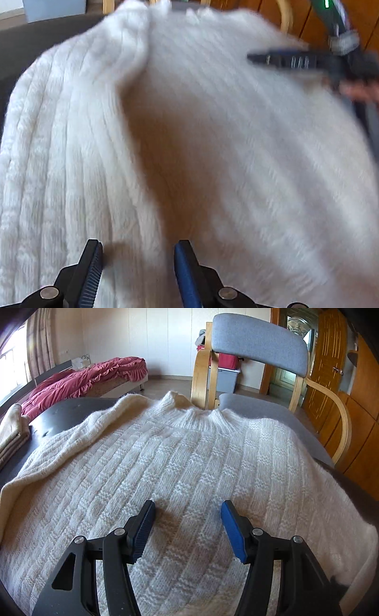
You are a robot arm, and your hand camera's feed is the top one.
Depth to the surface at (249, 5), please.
It's roughly 1507 millimetres from the lens.
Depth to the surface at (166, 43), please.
It's roughly 287 millimetres from the lens.
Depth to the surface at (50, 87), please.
It's roughly 183 millimetres from the lens.
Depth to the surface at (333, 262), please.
It's roughly 142 millimetres from the lens.
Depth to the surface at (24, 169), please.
It's roughly 131 millimetres from the lens.
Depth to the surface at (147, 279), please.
It's roughly 107 millimetres from the lens.
